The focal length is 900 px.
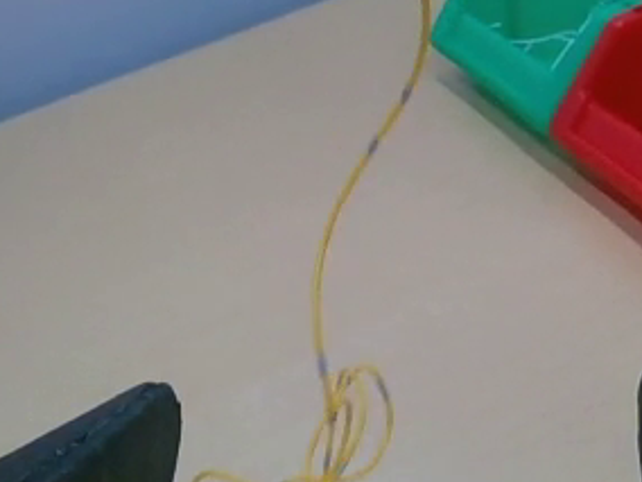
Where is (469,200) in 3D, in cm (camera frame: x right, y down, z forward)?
(8.0, -2.2, 48.0)

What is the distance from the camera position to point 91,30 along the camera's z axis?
2.199 ft

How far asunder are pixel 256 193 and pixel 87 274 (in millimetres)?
101

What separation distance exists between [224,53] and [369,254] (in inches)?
9.59

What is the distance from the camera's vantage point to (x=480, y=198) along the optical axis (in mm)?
479

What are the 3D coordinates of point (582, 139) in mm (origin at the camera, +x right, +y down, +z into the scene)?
(133, -52, 446)

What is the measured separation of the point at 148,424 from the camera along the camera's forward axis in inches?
5.36

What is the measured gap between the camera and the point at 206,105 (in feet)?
1.95

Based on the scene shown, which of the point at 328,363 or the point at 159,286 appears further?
the point at 159,286

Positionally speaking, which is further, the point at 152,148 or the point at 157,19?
the point at 157,19

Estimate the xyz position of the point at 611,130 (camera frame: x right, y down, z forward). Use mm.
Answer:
(144, -55, 433)

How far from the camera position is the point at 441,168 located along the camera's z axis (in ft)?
1.65

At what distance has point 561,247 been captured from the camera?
44.1 cm

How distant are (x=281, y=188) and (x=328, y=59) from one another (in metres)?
0.13

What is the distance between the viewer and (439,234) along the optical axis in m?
0.47

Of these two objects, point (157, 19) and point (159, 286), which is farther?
point (157, 19)

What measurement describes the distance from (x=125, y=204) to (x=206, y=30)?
22.4 cm

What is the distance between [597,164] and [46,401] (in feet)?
0.94

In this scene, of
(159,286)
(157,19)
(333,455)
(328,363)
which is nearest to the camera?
(333,455)

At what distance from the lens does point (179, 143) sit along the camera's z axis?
568 mm

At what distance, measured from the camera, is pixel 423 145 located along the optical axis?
1.711ft

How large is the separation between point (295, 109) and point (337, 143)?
5.0 centimetres

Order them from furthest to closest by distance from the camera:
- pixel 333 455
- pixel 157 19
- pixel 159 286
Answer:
pixel 157 19, pixel 159 286, pixel 333 455
